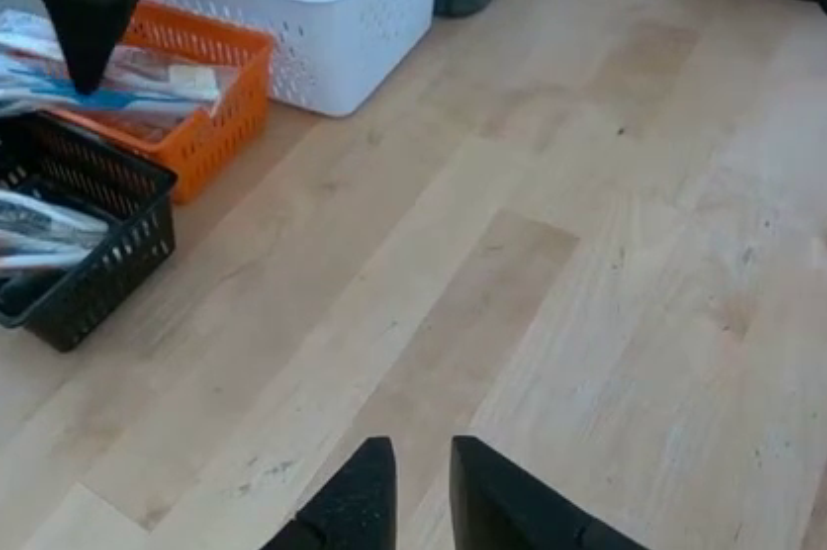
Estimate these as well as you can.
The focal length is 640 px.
Query: Is the black bin at column 28, row 153 less than 0.64 meters away from the gripper tips or not?
Result: yes
Query: how far ahead of the gripper tips is the orange bin at column 200, row 145 along its axis
Measure in m. Round it. Use a full sentence.
Result: The gripper's remaining advance to be level with the orange bin at column 200, row 145 is 0.29 meters.
Query: How far vertically does the orange bin at column 200, row 145 sit from the gripper's forward line, in the gripper's own frame (m)? Round it. Use a full sentence.
Result: The gripper's vertical error to the orange bin at column 200, row 145, expressed in its own frame, is 0.04 meters up.
